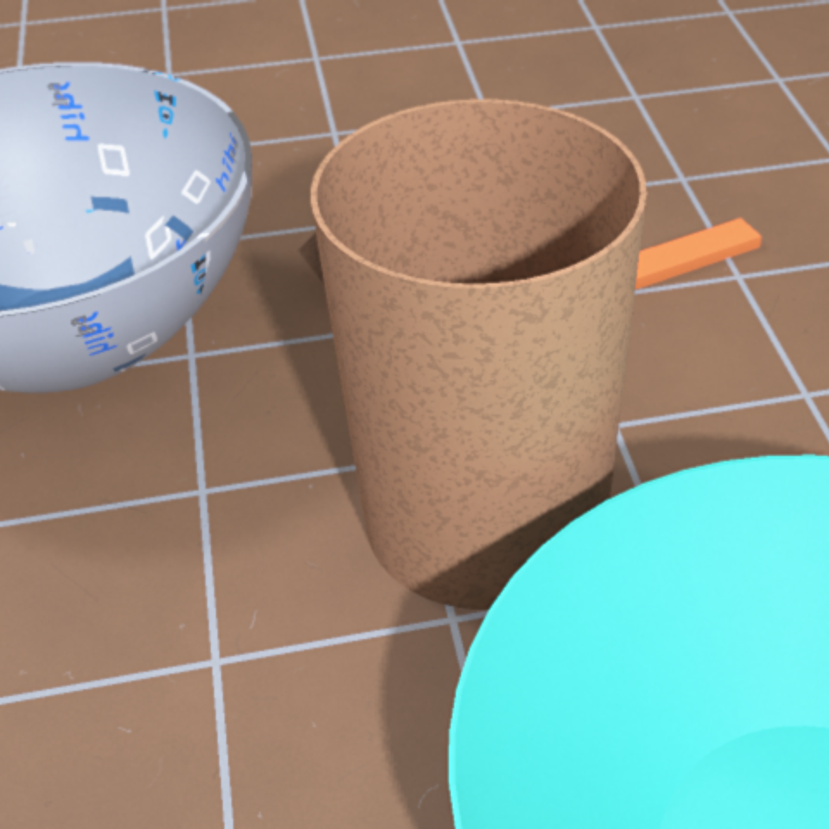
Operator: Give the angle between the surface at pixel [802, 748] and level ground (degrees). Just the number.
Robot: 0
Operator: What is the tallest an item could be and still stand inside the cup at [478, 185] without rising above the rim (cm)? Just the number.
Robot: 9.5
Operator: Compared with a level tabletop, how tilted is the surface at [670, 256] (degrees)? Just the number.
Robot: 1
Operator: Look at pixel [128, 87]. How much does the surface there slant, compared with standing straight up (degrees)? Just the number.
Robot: 7
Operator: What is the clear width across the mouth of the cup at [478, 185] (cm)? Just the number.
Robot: 6.6
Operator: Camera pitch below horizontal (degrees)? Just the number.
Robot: 43
